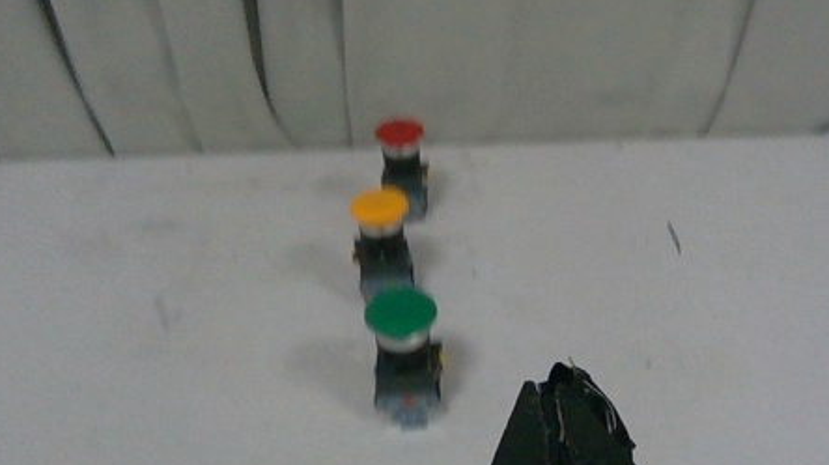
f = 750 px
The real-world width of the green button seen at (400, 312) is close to 4 centimetres.
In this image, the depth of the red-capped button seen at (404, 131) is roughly 57 centimetres.
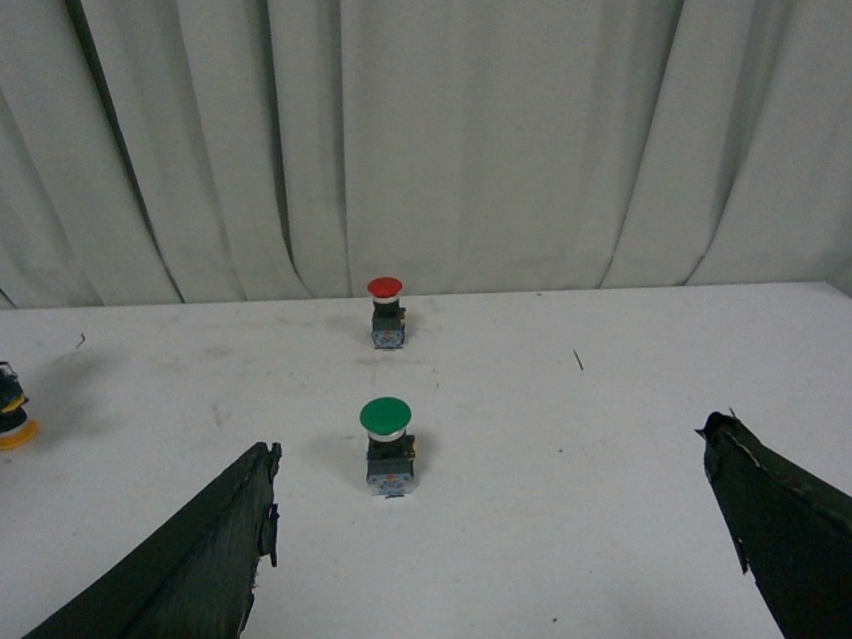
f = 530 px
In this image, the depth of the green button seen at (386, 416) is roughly 40 centimetres.
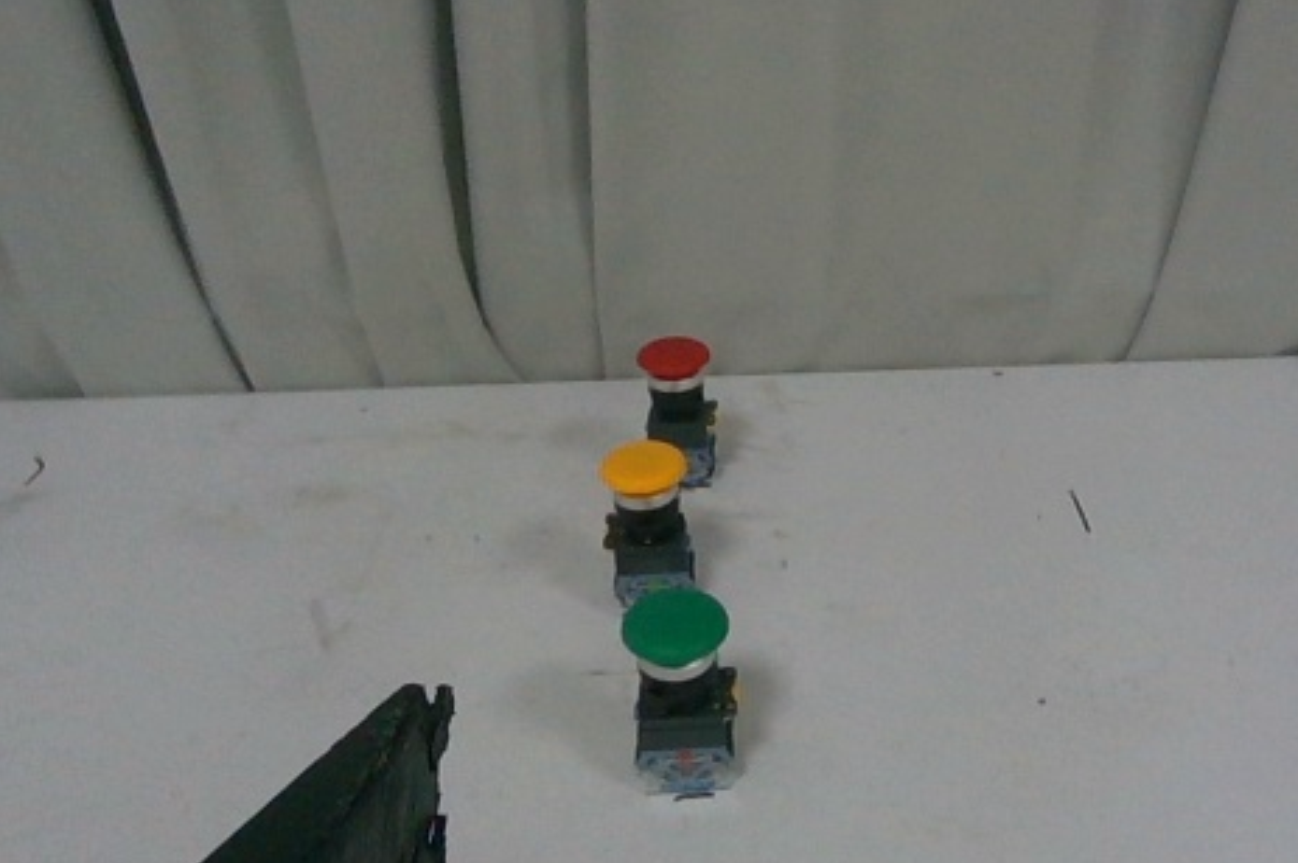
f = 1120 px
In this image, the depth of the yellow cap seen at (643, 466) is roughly 49 centimetres.
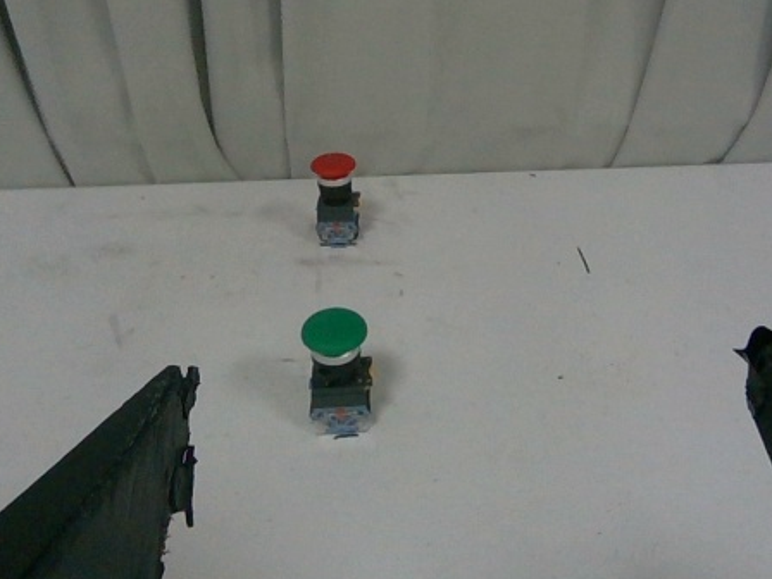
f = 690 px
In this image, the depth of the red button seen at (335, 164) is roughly 58 centimetres.
